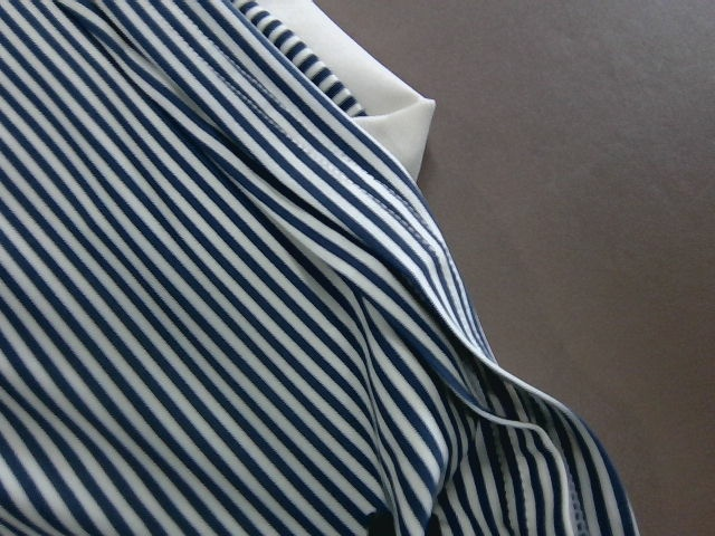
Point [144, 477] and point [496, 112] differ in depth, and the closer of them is point [144, 477].
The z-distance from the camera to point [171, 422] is one hundred fifty millimetres.
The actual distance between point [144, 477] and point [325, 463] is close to fifty-two millimetres.
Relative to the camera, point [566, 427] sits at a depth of one hundred fifty-one millimetres.
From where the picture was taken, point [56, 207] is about one hundred sixty-eight millimetres away.
